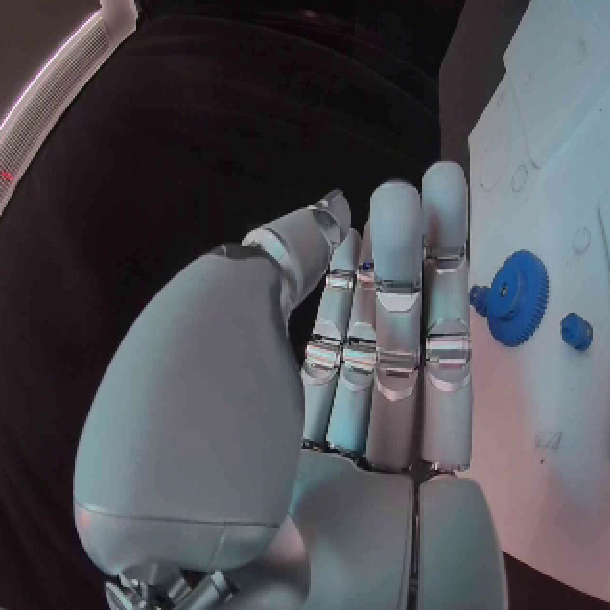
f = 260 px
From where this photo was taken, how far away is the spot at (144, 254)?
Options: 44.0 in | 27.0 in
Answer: 27.0 in
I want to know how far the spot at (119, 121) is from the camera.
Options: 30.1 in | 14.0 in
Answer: 30.1 in
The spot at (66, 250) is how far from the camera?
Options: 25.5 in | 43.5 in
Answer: 25.5 in
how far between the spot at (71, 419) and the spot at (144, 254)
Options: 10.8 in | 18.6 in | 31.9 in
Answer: 18.6 in
